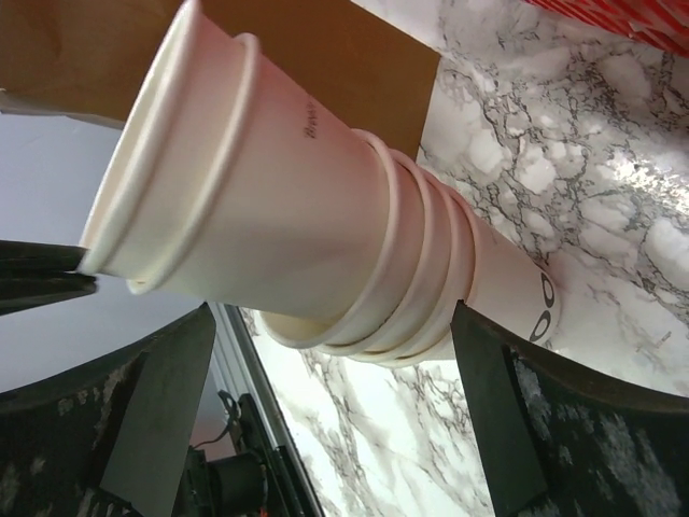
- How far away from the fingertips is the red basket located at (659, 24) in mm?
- Distance is 170 mm.
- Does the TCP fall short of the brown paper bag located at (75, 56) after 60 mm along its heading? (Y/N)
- Y.
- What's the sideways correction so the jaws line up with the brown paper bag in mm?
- 121 mm to the left.
